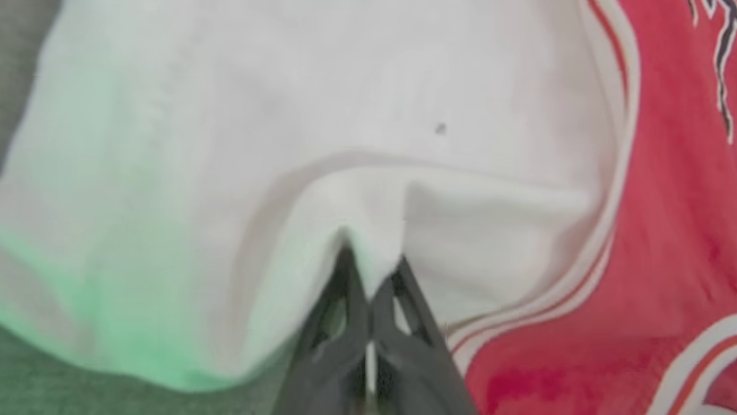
Which lies at the greater depth: the spot at [625, 400] or the spot at [350, 81]?
The spot at [625, 400]
which of the spot at [19, 370] and the spot at [643, 338] does the camera see from farther away
The spot at [643, 338]
Which one is closer to the lens, the spot at [641, 377] or the spot at [70, 118], in this image?
The spot at [70, 118]
Find the distance between the spot at [148, 399] and the camera. (Unit: centimeters) A rough figure will do.
About 10 cm
